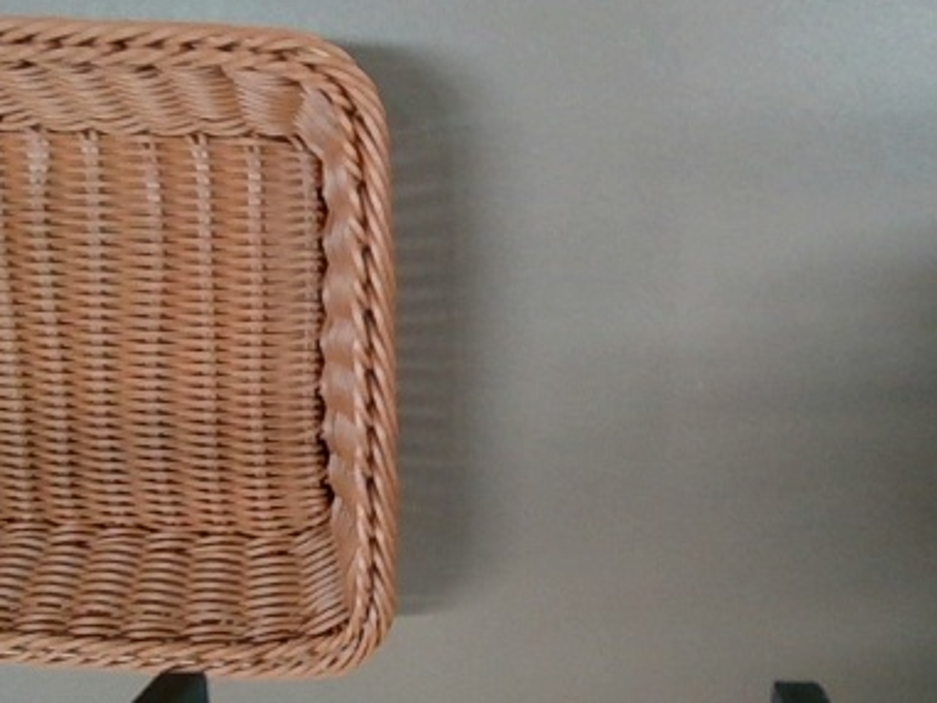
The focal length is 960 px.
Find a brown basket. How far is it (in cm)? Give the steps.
Pixel: (77, 367)
Endpoints: (76, 23), (76, 664)
Size in pixels = 664 - 23 = 641 px
Physical size ~ 24.6 cm
Distance from the camera = focal length * physical size / size in pixels = 960 * 24.6 / 641 = 36.8 cm
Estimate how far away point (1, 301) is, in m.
0.40
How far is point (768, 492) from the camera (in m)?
0.43
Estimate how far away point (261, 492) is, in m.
0.42
